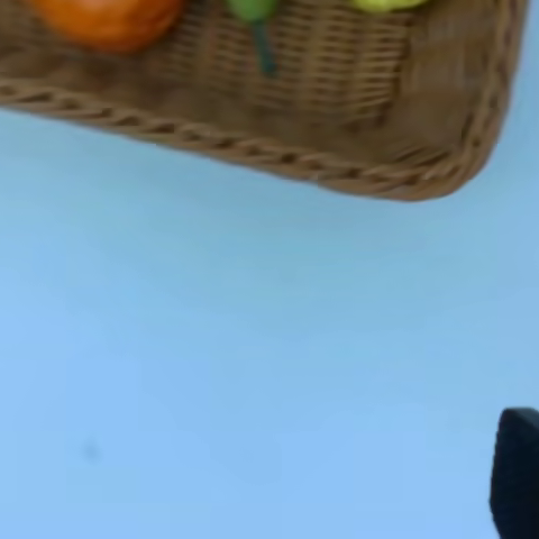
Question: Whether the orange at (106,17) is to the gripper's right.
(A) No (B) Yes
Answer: (A)

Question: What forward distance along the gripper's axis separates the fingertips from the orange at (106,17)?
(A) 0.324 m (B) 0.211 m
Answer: (B)

